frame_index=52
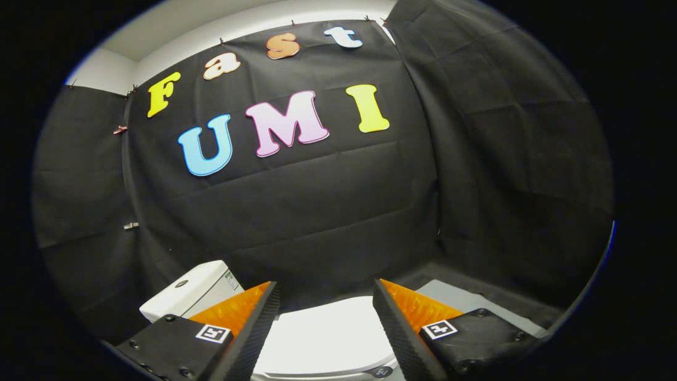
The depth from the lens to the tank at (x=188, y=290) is twenty-eight centimetres.
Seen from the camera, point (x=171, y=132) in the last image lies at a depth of seventy-nine centimetres.
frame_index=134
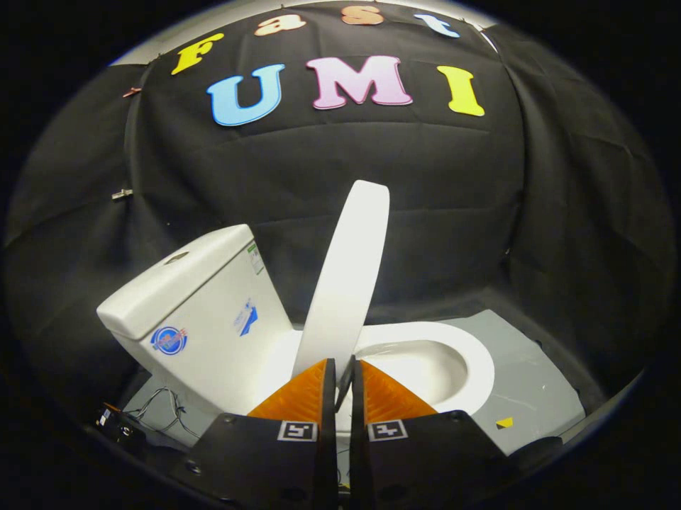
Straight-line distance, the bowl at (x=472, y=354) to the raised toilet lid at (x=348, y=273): thirty-nine centimetres.
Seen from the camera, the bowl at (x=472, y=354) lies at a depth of thirty-six centimetres.
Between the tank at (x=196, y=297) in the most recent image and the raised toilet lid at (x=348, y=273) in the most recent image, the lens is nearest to the raised toilet lid.
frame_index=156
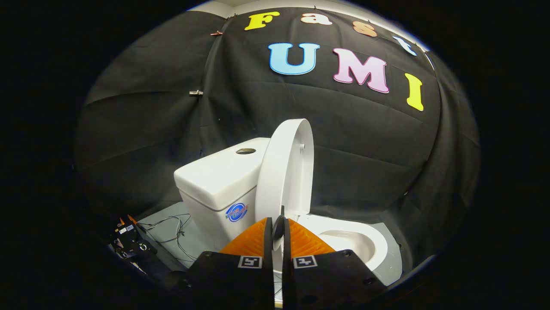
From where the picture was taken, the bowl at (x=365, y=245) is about thirty-five centimetres away.
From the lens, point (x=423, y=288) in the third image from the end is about eighty-two centimetres away.
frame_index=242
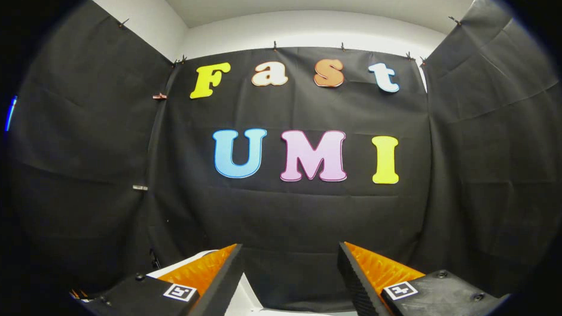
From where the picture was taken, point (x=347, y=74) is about one hundred nineteen centimetres away.
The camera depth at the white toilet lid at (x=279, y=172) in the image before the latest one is fourteen centimetres.
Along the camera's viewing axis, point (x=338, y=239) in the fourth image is eighty-five centimetres out.
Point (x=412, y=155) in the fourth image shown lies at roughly ninety-two centimetres from the camera.
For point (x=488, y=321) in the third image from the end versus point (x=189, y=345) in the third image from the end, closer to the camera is point (x=189, y=345) in the third image from the end.
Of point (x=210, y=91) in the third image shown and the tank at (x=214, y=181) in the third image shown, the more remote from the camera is point (x=210, y=91) in the third image shown.
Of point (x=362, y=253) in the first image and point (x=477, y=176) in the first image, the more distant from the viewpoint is point (x=362, y=253) in the first image.
